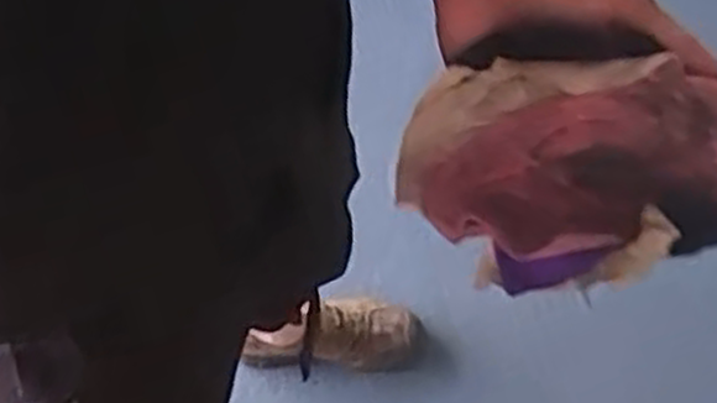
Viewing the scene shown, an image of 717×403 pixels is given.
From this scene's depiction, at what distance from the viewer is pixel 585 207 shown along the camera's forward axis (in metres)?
0.487

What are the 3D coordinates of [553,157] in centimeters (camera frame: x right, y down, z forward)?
(9.5, -2.2, 49.0)

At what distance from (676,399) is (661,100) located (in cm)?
109.7

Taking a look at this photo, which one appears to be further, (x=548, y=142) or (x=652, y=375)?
(x=652, y=375)

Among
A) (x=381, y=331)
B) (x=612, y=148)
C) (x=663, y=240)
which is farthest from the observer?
(x=381, y=331)

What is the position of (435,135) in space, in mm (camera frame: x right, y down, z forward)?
(40, -34, 512)

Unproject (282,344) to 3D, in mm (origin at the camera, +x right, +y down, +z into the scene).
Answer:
(-106, 199, 1379)

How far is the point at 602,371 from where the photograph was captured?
1.510m

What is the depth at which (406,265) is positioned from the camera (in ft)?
4.977

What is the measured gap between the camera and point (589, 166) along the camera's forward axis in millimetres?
491

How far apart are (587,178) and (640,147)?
1.14 inches

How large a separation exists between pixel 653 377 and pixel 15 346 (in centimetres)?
113.4

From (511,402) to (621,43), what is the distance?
105.7 centimetres

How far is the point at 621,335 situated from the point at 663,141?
1115 millimetres

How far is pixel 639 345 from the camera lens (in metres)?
1.528

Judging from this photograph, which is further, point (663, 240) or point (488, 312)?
point (488, 312)

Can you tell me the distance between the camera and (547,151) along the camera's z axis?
1.613ft

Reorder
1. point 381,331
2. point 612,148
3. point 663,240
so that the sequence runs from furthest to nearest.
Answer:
point 381,331 → point 612,148 → point 663,240

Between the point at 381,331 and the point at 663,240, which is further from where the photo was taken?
the point at 381,331

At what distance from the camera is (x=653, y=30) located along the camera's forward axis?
46.7cm

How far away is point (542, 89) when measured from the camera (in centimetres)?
48.2

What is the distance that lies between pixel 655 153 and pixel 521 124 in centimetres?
6.6

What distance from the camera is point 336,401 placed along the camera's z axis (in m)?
1.434
